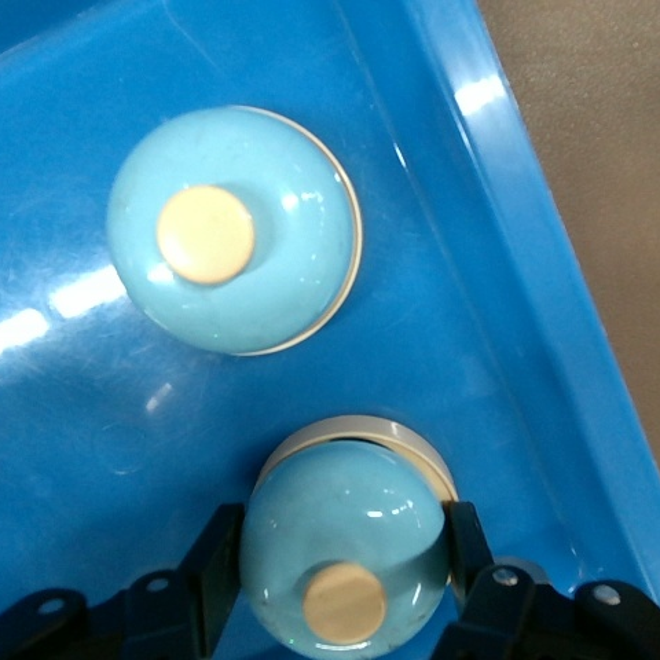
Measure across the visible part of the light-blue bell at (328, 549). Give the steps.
True span ≈ 5.2 cm
Edge pixels: (241, 549), (446, 549)
Span in the image = 446 - 241 = 205 px
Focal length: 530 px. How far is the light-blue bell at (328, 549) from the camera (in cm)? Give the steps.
Distance from the camera = focal length * true span / span in the image = 530 * 5.2 / 205 = 13.4 cm
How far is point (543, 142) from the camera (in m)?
0.148
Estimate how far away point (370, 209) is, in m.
0.150
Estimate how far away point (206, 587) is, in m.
0.120
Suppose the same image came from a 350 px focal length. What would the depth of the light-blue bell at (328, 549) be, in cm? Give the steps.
Distance from the camera = focal length * true span / span in the image = 350 * 5.2 / 205 = 8.9 cm
